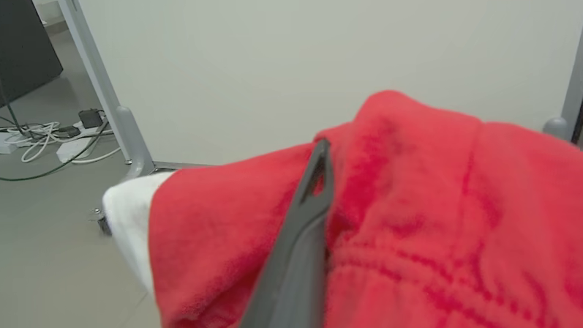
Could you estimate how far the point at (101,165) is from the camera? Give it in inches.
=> 46.4in
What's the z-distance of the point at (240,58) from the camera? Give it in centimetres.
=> 72.5cm
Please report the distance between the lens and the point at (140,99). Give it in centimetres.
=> 88.2cm
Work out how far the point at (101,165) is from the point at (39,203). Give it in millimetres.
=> 185mm
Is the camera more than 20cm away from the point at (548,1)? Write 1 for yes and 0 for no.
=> 1
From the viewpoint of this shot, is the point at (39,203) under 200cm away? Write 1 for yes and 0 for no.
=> 1
